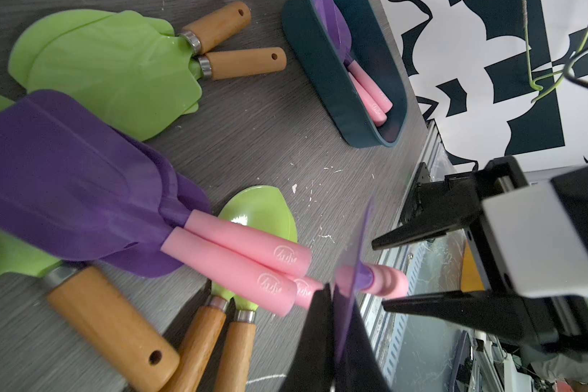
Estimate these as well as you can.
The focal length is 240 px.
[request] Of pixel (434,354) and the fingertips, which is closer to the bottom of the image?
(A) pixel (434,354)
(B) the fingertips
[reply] (A)
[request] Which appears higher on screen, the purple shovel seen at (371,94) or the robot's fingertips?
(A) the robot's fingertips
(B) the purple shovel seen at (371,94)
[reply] (B)
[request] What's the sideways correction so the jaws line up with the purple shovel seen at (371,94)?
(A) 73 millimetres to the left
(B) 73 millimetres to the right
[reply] (B)
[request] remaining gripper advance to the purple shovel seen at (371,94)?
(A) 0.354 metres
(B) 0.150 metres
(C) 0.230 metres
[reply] (A)
